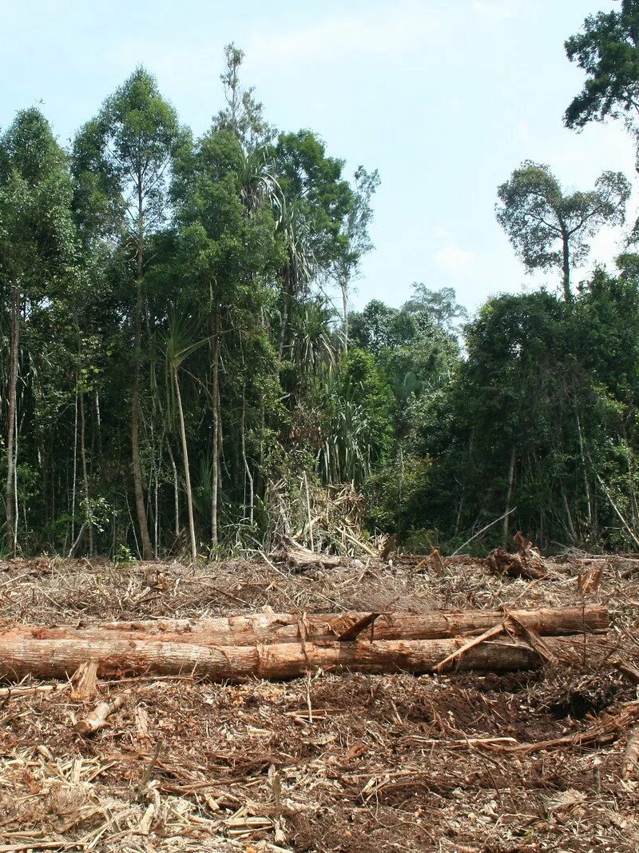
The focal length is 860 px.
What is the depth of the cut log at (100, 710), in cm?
475.4
